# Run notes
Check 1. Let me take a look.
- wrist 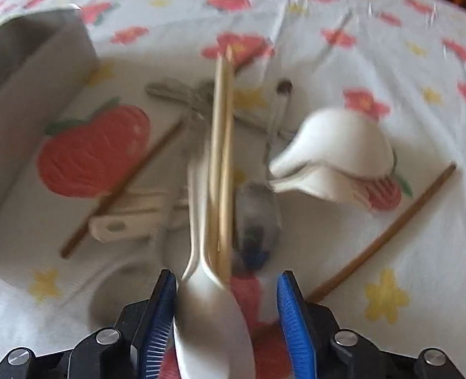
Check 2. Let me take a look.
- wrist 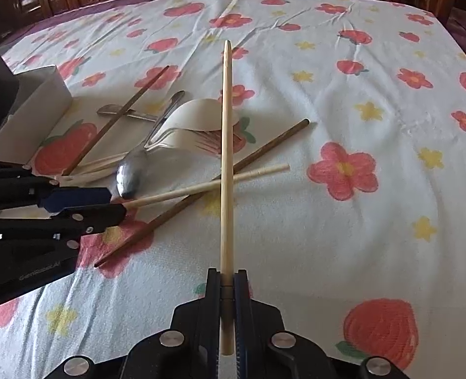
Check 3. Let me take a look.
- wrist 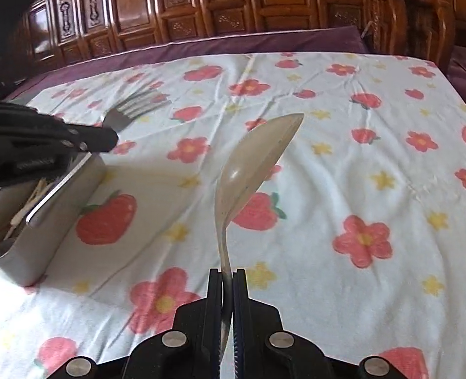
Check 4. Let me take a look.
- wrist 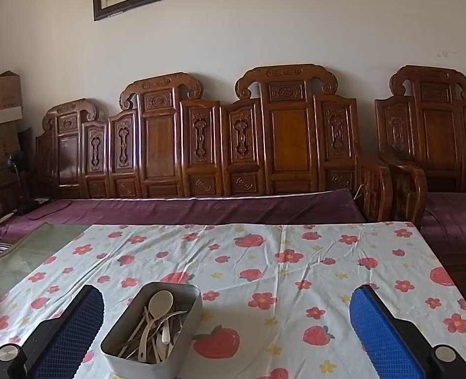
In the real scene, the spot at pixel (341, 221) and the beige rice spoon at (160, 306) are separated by 31.8in, point to point.
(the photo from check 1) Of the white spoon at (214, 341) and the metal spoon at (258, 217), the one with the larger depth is the metal spoon.
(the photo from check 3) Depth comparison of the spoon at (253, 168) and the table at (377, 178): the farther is the table.
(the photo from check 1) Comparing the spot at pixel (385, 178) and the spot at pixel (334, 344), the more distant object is the spot at pixel (385, 178).
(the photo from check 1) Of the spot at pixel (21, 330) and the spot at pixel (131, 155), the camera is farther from the spot at pixel (131, 155).
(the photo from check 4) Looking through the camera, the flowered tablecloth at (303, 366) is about 15.9in away.
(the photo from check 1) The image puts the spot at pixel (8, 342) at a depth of 4.4in.
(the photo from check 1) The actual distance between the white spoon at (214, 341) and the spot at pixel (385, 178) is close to 5.2in.
